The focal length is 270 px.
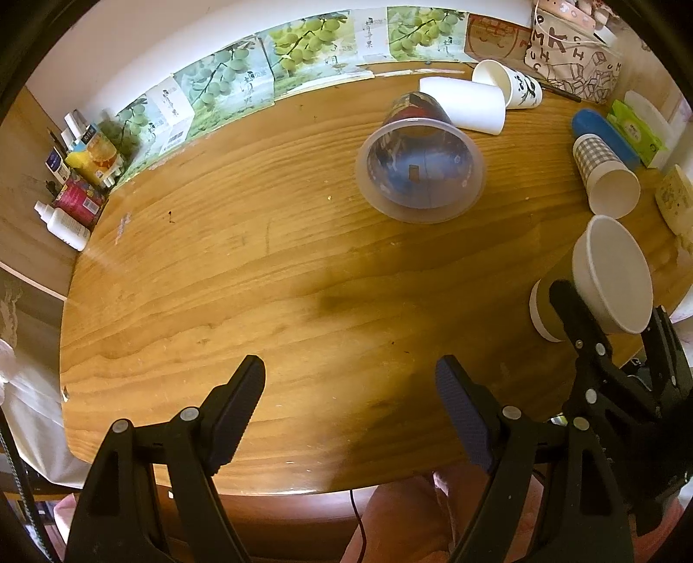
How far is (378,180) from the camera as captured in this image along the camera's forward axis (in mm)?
183

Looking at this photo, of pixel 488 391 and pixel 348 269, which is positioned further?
pixel 348 269

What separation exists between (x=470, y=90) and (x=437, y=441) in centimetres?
31.0

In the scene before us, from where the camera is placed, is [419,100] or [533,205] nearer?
[419,100]

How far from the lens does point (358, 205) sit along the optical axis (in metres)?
0.22

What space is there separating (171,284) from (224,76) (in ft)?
1.19

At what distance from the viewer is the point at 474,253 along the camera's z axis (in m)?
0.19

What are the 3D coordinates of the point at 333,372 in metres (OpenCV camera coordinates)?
(-0.009, 0.056, 0.173)

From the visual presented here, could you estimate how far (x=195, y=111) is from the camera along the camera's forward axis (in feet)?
1.12

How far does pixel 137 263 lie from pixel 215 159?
6.23 inches

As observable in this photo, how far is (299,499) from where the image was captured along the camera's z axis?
739 millimetres

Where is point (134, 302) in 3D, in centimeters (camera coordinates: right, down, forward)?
(-23.0, 1.4, 21.9)

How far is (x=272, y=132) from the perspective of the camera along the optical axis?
0.900 ft

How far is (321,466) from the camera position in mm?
151

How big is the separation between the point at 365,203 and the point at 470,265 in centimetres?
9.9

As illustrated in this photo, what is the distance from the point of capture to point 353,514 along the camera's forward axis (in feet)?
2.30

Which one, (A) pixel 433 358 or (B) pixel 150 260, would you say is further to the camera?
(B) pixel 150 260

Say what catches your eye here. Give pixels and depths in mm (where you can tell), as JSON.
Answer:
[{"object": "blue case", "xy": [604, 137]}, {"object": "panda cup", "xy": [511, 85]}, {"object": "plain white cup", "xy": [464, 104], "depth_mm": 199}, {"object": "checked cup", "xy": [604, 176]}, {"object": "clear printed plastic cup", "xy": [420, 169]}]
